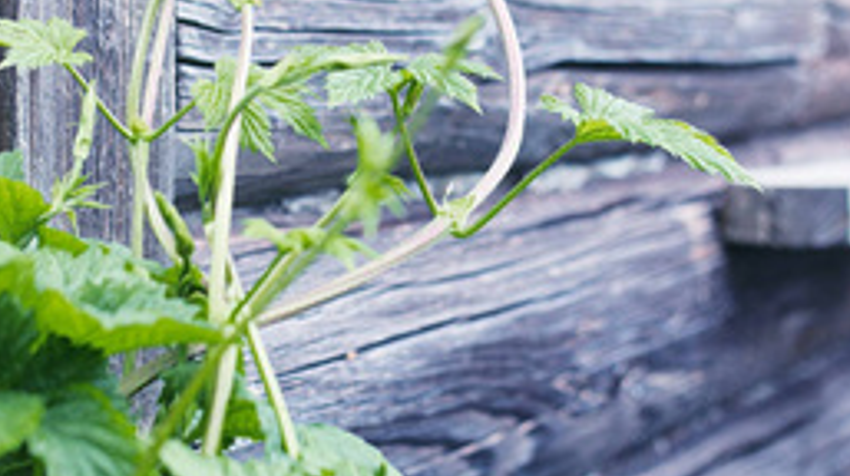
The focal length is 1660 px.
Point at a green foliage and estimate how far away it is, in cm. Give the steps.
Position in the image: (646, 133)
Opposite edges: (544, 97), (759, 183)
Size in the image = sqrt((759 - 544)^2 + (183 - 97)^2) = 232 px
Real size: about 10.8 cm
Distance from the camera = focal length * real size / size in the image = 1660 * 10.8 / 232 = 77.3 cm
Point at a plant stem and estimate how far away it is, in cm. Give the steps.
Position in the image: (223, 233)
Opposite edges: (210, 454), (243, 8)
Size in the image = sqrt((243 - 210)^2 + (454 - 8)^2) = 447 px
Real size: about 19.8 cm
Distance from the camera = focal length * real size / size in the image = 1660 * 19.8 / 447 = 73.5 cm
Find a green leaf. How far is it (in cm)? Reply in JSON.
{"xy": [104, 302], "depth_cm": 68.4}
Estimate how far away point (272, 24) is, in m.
1.092
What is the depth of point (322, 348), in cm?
111.8
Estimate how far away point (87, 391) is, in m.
0.664
